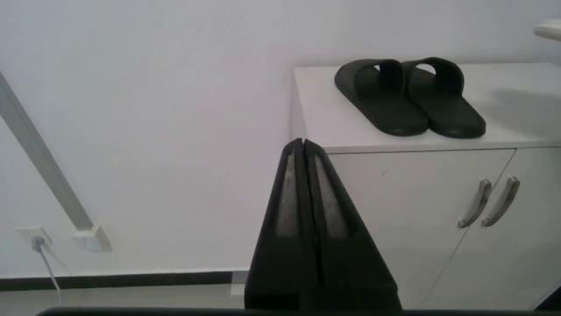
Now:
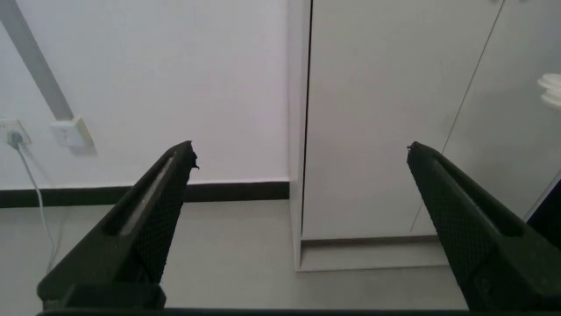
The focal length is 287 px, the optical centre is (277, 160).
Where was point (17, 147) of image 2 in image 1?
[39, 250]
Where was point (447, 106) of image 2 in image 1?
[425, 283]
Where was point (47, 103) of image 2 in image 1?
[70, 221]
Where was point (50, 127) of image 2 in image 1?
[72, 238]
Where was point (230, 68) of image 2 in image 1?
[238, 193]
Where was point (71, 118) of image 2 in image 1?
[90, 227]
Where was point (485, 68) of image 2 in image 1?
[456, 264]
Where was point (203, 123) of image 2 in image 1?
[212, 230]
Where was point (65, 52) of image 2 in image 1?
[87, 183]
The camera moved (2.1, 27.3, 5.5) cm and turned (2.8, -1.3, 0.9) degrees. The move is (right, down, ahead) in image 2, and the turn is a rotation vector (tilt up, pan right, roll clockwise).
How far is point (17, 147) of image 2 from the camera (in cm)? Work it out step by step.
Same point in image 1: (39, 250)
Lens distortion: small
Without the rotation = (39, 250) rotated by (-2.8, 1.3, -0.9) degrees = (47, 268)
Shift in y = 268 - 147 = 121 px
Pixels from centre = 268 - 160 = 108 px
Depth = (focal length × move down - pixels from centre × move ahead) / shift = (287 × 27.3 - 108 × 5.5) / 121 = (7835.1 - 594) / 121 = 7241.1 / 121 = 59.8 cm
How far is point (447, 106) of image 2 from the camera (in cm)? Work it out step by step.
Same point in image 1: (425, 283)
Lens distortion: small
Without the rotation = (425, 283) rotated by (-2.8, 1.3, -0.9) degrees = (439, 299)
Shift in y = 299 - 106 = 193 px
Pixels from centre = 299 - 160 = 139 px
Depth = (focal length × move down - pixels from centre × move ahead) / shift = (287 × 27.3 - 139 × 5.5) / 193 = (7835.1 - 764.5) / 193 = 7070.6 / 193 = 36.6 cm
